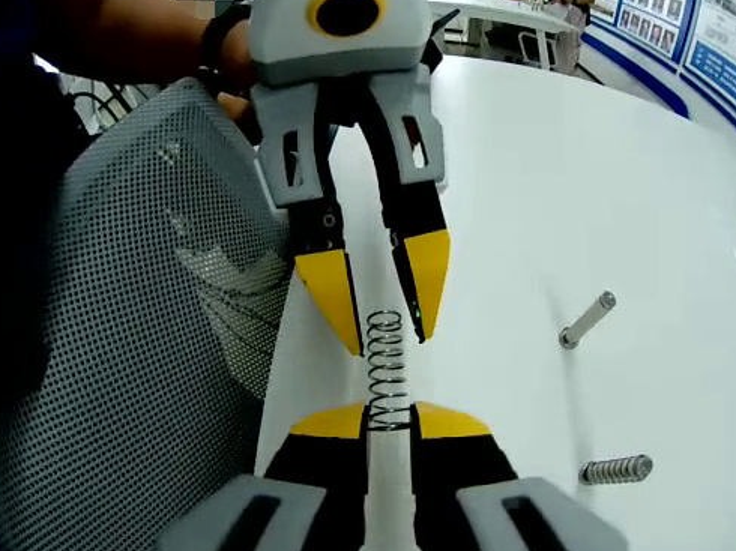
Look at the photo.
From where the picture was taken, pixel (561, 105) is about 0.409m away.
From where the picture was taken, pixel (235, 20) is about 0.144m away.
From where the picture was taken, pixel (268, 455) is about 0.168m away.
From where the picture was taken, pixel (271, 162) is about 0.126m away.
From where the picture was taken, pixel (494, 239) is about 0.252m away.
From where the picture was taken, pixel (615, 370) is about 0.176m away.
